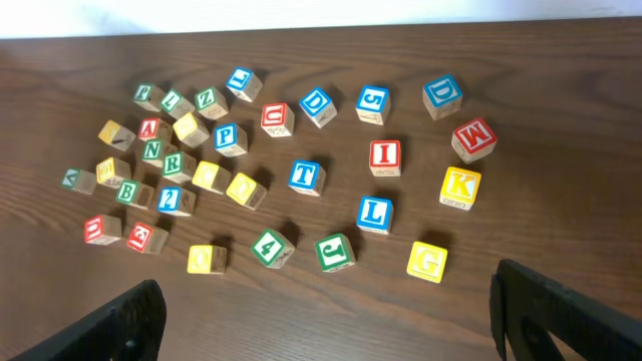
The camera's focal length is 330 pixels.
Input: If the arm must grab whichever item is horizontally nearer the right edge of the image, which does it take, the yellow cube near 426,264 or the red-lettered cube near 103,227?
Output: The yellow cube
Input: If the photo were rotated 360 degrees, which side would the red-lettered cube near 103,227 end up on, right or left?
Output: Left
